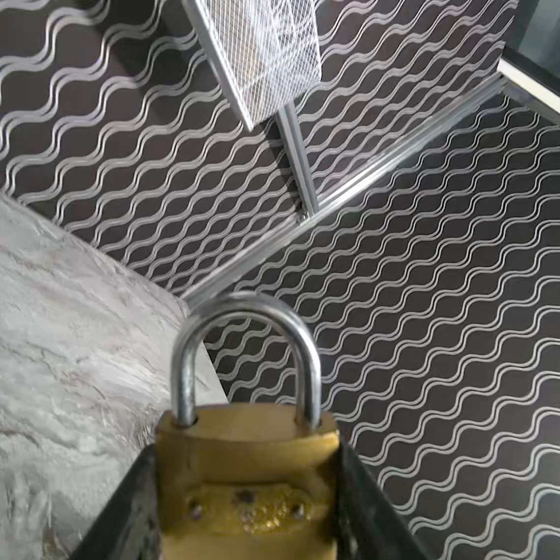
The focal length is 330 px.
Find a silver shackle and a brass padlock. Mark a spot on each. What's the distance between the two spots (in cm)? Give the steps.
Silver shackle: at (241, 304), depth ≈ 8.2 cm
Brass padlock: at (248, 460), depth ≈ 7.6 cm
Gap in the image plane ≈ 3.3 cm
Depth gap = 8.2 − 7.6 = 0.6 cm
Total distance = √(gap in the image plane² + depth gap²) = √(3.3² + 0.6²) = 3.4 cm
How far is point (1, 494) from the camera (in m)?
0.233
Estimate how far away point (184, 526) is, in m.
0.078
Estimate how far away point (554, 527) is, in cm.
52.2
